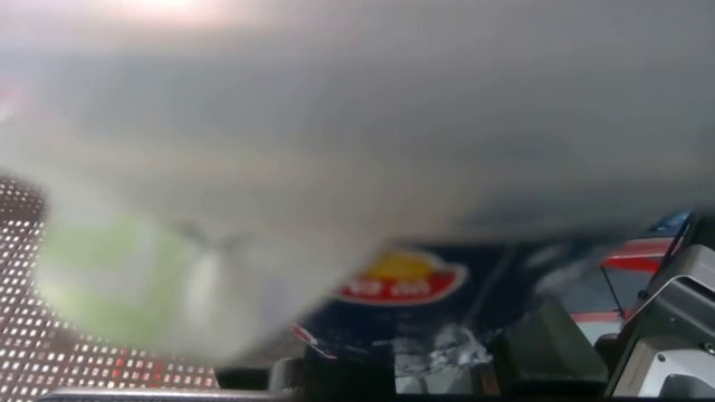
1. Where along the depth axis is the spot at pixel (663, 281), counting from the camera?
1: 29.7 centimeters
2: 61.0 centimeters
3: 42.6 centimeters
3
2. Where along the depth axis is the spot at pixel (675, 286), counting from the camera?
1: 41.7 centimeters
2: 19.8 centimeters
1
3. Any idea how far the spot at pixel (675, 286) is from the spot at pixel (663, 281)? Measure in cm.
1.2 centimeters
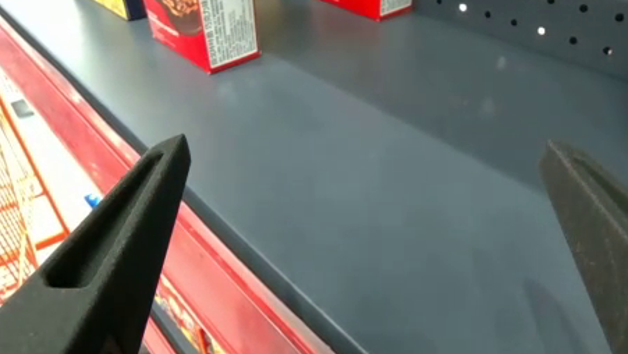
4. Where along the depth axis is the spot at pixel (38, 336), counting from the camera?
1: 4.0 centimeters
2: 2.3 centimeters
3: 6.9 centimeters
4: 1.3 centimeters
3
5. Where along the depth axis is the grey shelf board @ (421, 194), counting from the camera?
1: 21.1 centimeters
2: 14.9 centimeters
1
6. Any idea how far the grey shelf board @ (421, 194) is from the spot at pixel (442, 212)? Measure in cm.
1.4 centimeters
